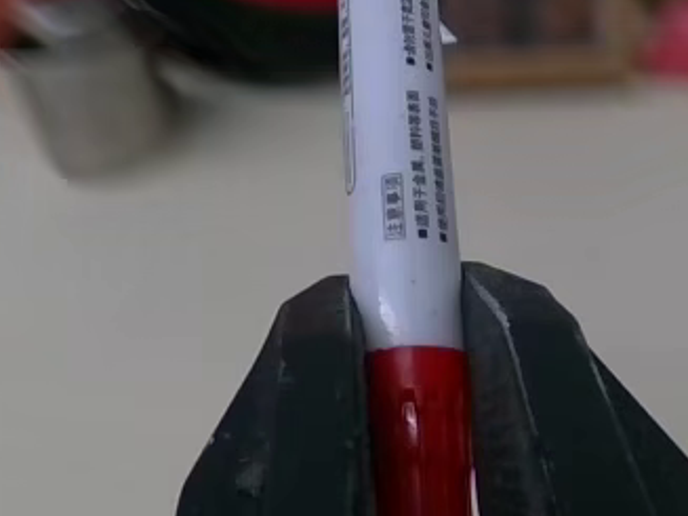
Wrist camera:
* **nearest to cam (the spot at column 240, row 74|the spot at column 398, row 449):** spot at column 398, row 449
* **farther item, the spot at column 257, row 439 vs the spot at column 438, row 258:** spot at column 438, row 258
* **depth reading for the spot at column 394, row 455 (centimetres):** 9
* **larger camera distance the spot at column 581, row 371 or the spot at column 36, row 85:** spot at column 36, row 85
